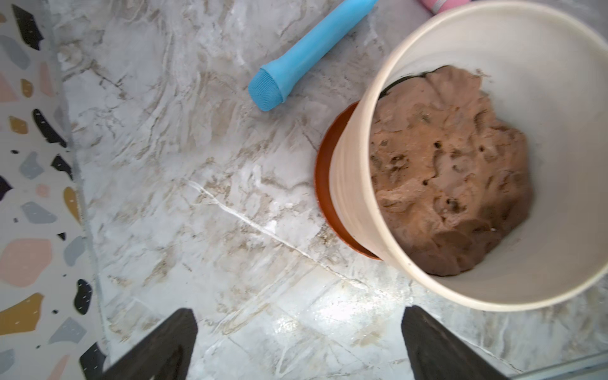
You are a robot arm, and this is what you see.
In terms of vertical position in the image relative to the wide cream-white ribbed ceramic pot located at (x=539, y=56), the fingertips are further down.
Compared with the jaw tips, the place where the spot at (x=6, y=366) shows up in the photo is lower.
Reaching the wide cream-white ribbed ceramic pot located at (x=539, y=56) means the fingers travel 8 inches to the right, 4 inches up and 6 inches forward.
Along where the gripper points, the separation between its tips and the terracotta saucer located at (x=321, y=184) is 8 inches.
